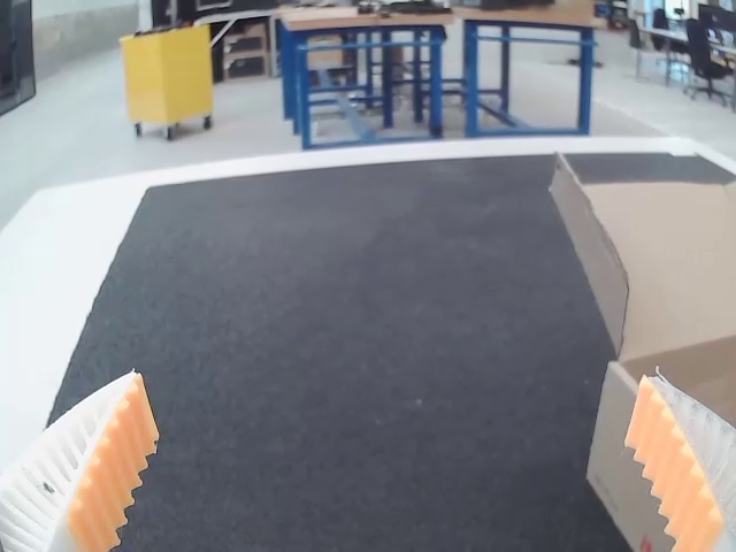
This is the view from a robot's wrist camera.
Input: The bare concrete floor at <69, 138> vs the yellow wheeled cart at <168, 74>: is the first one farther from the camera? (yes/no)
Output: yes
